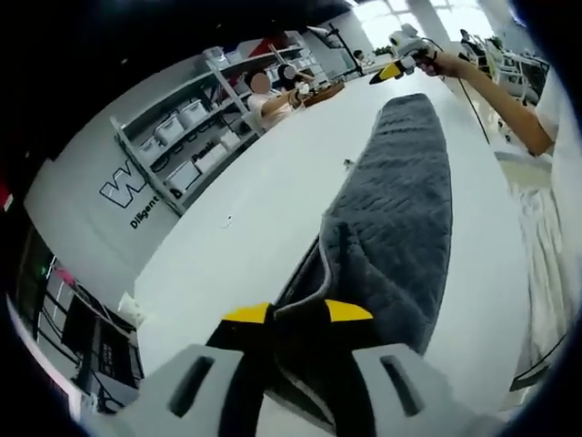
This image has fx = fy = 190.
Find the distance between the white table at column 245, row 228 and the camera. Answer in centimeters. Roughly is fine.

41 centimeters

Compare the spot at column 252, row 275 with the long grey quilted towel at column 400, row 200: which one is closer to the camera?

the long grey quilted towel at column 400, row 200

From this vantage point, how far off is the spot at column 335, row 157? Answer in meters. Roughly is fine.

0.42 meters

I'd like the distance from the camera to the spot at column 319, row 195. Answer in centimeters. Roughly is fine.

35 centimeters

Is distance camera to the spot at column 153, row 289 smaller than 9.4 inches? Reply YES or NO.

NO

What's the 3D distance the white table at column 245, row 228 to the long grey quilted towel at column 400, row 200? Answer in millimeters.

309 millimeters

